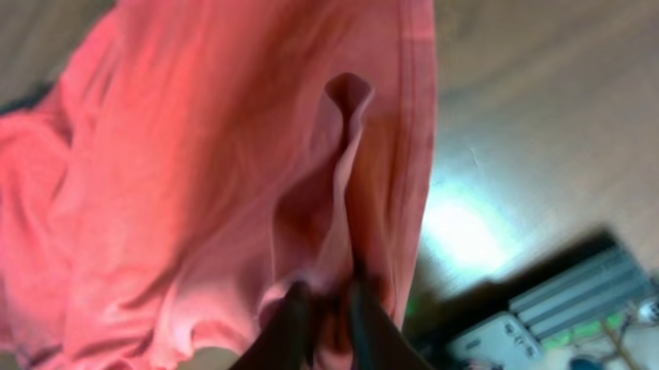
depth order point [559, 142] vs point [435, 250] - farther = point [435, 250]
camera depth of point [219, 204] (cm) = 29.5
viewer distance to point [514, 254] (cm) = 29.9
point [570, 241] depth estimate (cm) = 28.9
